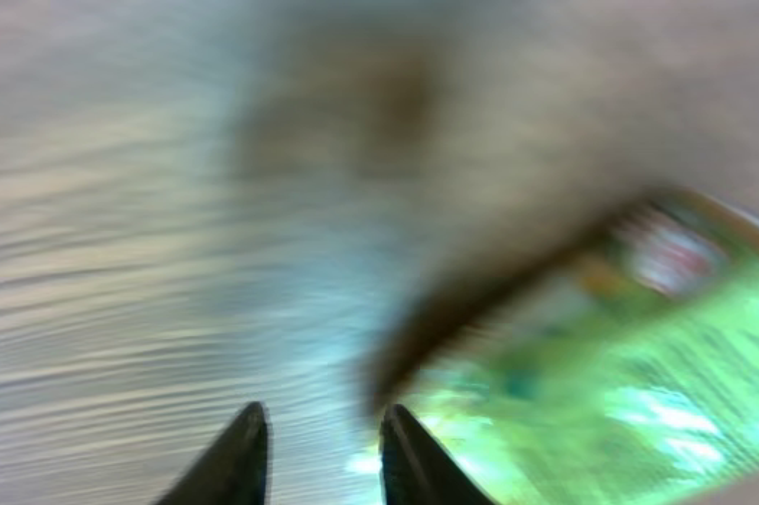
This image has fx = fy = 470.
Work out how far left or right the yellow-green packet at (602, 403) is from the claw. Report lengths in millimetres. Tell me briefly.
Probably 68 millimeters right.

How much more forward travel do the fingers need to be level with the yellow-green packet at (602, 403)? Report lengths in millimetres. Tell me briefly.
Estimated 17 millimeters.

